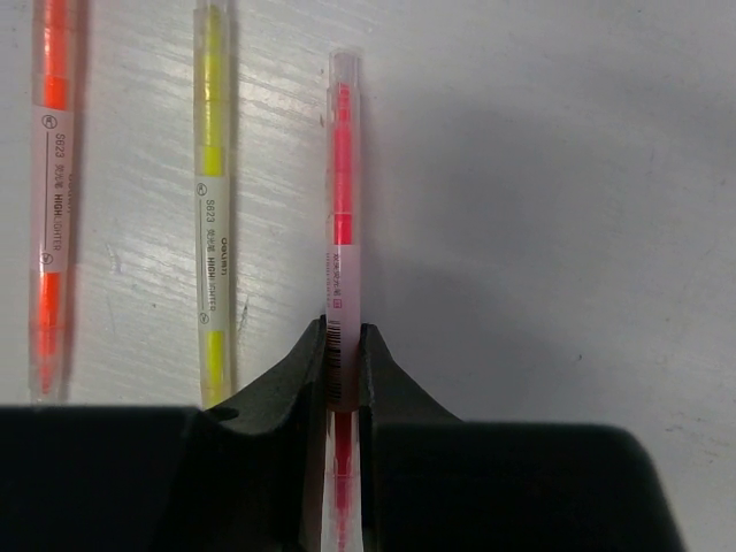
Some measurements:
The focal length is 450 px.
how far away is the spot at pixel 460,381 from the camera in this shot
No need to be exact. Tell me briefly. Approximately 159 mm.
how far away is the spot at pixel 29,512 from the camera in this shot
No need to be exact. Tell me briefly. That's 31 mm.
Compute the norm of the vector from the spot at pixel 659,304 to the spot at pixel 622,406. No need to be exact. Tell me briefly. Estimated: 40 mm.
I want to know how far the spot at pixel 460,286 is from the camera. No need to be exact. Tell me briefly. About 149 mm from the camera.
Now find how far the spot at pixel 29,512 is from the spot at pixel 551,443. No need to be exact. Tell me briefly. I'd say 37 mm.
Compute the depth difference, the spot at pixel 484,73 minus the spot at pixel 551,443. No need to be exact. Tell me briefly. That's about 97 mm.
